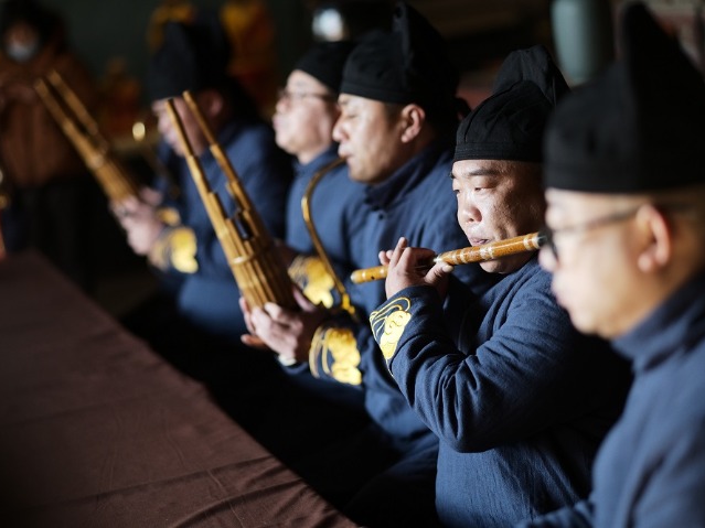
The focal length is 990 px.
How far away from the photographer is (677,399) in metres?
1.06

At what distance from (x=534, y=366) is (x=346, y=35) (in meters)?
4.16

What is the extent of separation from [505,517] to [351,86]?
1115 millimetres

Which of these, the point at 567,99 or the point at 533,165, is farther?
the point at 533,165

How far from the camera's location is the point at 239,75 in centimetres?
604

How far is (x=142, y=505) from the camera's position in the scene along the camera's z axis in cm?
168

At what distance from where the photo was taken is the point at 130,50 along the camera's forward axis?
6.14 m

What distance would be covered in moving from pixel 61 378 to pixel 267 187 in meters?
1.07

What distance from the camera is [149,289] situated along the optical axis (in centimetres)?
579

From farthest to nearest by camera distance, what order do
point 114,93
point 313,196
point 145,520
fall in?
point 114,93 → point 313,196 → point 145,520

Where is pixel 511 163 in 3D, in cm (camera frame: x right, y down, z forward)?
(27, -17, 165)

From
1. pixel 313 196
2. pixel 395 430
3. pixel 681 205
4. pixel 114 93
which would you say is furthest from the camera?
pixel 114 93

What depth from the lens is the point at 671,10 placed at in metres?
4.29

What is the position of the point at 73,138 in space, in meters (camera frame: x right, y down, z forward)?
(-1.07, -0.48, 3.81)

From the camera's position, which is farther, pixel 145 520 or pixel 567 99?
pixel 145 520

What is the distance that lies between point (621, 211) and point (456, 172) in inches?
26.4

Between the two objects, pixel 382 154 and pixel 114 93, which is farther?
pixel 114 93

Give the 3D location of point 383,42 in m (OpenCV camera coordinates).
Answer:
(0.07, -0.52, 2.30)

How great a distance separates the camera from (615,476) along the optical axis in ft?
3.74

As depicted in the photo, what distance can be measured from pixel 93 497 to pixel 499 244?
832 mm

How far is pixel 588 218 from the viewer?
1098 millimetres

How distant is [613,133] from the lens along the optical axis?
107 cm

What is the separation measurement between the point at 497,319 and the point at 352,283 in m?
0.87
